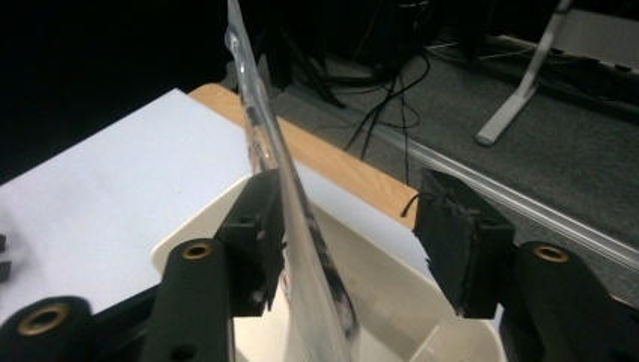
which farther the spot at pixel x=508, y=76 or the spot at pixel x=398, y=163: The spot at pixel x=508, y=76
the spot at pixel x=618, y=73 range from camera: 1.51m
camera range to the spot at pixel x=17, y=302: 0.33m
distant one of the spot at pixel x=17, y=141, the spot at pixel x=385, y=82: The spot at pixel x=385, y=82
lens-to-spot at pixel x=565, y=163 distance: 1.22m
